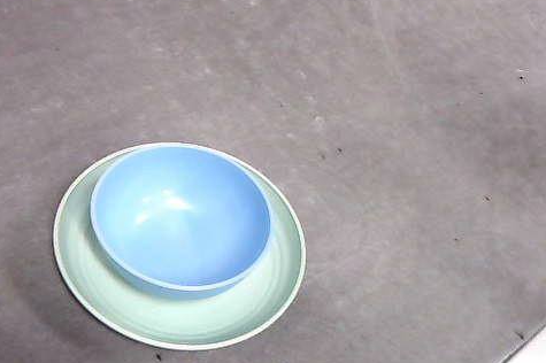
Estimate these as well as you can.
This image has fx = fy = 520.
Q1. width of the bowl near (179, 216)?
A1. I'd put it at 13.9 cm.

Q2. Estimate the distance between the camera and the bowl near (179, 216).
A2. 44.6 cm or so.

Q3. Measure the plate near (258, 300) to the bowl near (179, 216), straight line.
A3. Best guess: 10.2 cm.

